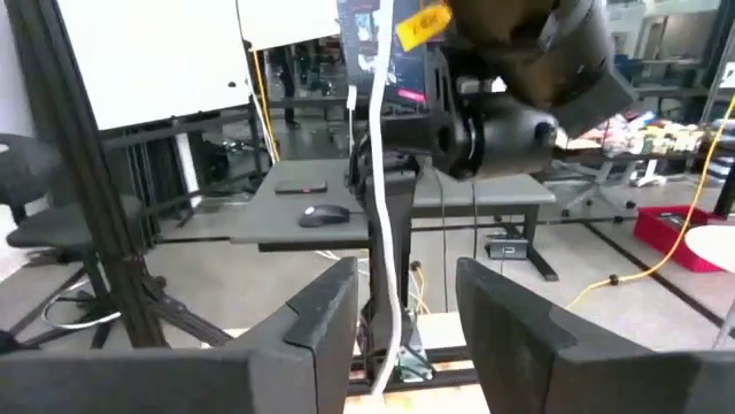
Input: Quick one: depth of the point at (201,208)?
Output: 11 feet.
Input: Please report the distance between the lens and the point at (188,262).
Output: 8 feet.
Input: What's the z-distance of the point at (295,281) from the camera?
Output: 7 feet.
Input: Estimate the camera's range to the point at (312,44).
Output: 11 feet.
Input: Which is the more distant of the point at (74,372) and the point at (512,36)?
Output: The point at (512,36).
